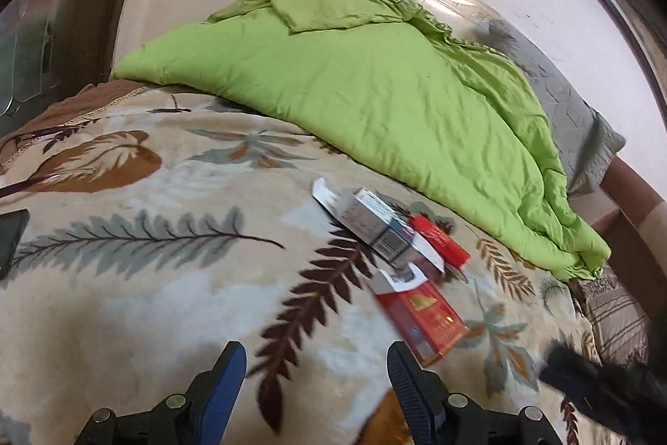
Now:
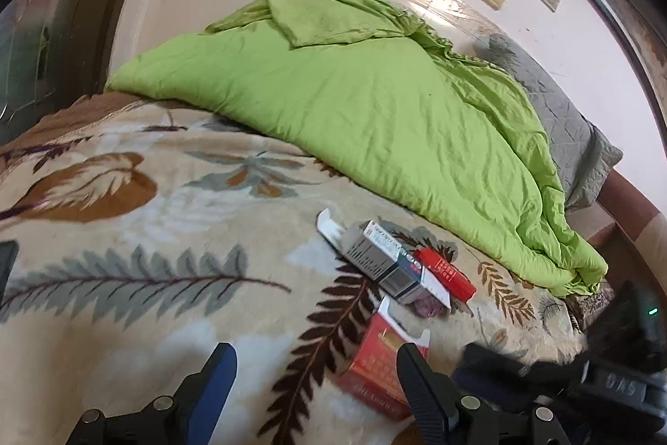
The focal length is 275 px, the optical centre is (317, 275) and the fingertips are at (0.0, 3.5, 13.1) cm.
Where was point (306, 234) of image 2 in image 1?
[301, 199]
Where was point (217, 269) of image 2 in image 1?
[215, 228]
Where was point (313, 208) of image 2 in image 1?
[308, 177]
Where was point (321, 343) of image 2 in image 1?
[313, 297]
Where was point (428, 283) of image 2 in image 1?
[420, 247]
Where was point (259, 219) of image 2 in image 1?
[256, 186]
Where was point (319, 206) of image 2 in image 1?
[314, 176]
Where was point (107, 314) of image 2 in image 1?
[109, 268]
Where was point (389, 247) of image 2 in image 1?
[381, 211]
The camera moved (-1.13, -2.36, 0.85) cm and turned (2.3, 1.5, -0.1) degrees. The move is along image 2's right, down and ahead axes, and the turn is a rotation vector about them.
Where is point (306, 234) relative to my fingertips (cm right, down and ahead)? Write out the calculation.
Match in image 1: (301, 199)
Lens distortion: too large to triangulate
Depth by eye ≈ 23.6 cm
Right of the camera = (x - centre x) * depth / focal length = (306 - 317) * 23.6 / 275 = -0.9 cm
Down from the camera = (y - centre y) * depth / focal length = (234 - 275) * 23.6 / 275 = -3.5 cm
From the fingertips = (right, down, depth) - fingertips = (-0.9, -3.5, 23.6) - (0.0, 3.5, 13.1) = (-0.9, -7.0, 10.5) cm
Between the fingers? no
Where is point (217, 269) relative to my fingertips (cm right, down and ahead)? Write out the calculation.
Match in image 1: (215, 228)
Lens distortion: too large to triangulate
Depth by eye ≈ 18.7 cm
Right of the camera ≈ -7.2 cm
Down from the camera ≈ -0.4 cm
From the fingertips = (right, down, depth) - fingertips = (-7.2, -0.4, 18.7) - (0.0, 3.5, 13.1) = (-7.2, -3.9, 5.6) cm
Between the fingers? no
